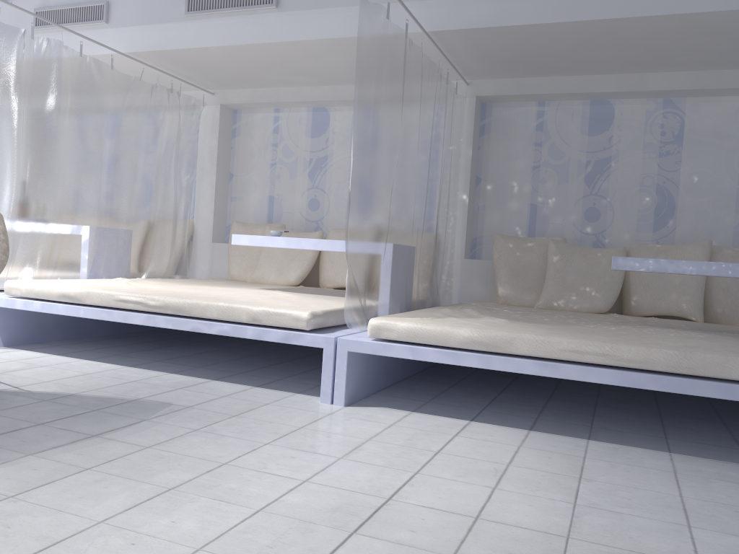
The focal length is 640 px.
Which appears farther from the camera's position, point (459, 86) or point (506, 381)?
point (459, 86)

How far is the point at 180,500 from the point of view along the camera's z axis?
1648mm

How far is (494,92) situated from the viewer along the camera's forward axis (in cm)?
458

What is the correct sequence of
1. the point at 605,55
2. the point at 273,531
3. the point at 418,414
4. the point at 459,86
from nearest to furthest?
1. the point at 273,531
2. the point at 418,414
3. the point at 605,55
4. the point at 459,86

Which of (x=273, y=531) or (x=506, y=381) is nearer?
(x=273, y=531)

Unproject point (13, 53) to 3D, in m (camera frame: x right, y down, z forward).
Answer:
(-2.05, -1.29, 3.68)

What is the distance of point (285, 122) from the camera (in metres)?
5.44

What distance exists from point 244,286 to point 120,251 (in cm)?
98

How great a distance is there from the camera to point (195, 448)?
2.09 metres

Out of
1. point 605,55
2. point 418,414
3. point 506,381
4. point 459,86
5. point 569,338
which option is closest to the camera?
point 569,338

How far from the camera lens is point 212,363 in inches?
144

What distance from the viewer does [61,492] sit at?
1652 millimetres

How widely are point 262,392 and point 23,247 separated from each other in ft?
6.46

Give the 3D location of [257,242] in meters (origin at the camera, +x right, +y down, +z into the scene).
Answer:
(-0.68, -0.21, 3.90)

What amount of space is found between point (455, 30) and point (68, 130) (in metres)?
2.51

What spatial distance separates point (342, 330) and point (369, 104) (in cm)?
107

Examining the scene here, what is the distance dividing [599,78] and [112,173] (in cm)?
343

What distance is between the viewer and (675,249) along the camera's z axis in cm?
409

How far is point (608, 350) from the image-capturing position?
241 centimetres

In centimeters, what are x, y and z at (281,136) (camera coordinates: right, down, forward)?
(-75, -120, 545)

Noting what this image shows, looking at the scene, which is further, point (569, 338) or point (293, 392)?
point (293, 392)

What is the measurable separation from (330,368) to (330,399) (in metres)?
0.14

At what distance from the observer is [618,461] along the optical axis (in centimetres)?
227
